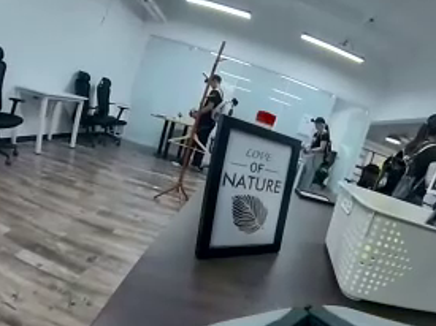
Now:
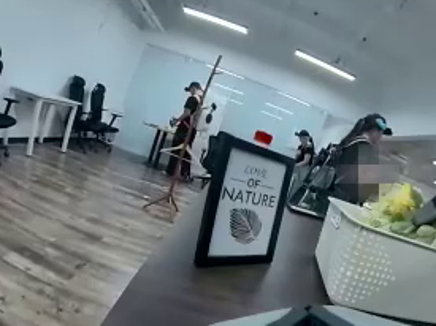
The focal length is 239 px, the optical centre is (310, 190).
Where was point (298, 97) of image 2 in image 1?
[306, 82]
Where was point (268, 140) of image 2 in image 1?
[271, 120]
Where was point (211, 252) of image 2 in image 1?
[213, 242]
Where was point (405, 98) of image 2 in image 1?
[416, 80]
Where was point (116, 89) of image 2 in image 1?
[122, 82]
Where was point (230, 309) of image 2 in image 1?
[233, 304]
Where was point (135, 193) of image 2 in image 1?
[145, 185]
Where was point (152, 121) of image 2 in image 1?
[160, 111]
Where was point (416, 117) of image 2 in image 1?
[428, 99]
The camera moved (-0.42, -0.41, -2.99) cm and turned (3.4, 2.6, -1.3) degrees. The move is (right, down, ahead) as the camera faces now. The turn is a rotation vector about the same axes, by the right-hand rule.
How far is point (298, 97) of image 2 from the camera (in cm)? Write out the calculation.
In image 1: (306, 82)
Lens distortion: too large to triangulate
Estimated depth ≈ 503.0 cm
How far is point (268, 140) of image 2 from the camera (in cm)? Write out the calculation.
In image 1: (271, 120)
Lens distortion: small
With the camera's turn undone = (271, 120) rotated by (-3.4, -2.6, 1.3) degrees = (262, 134)
Disparity in x = 262 - 268 = -6 px, too small to triangulate
Estimated depth ≈ 42.8 cm
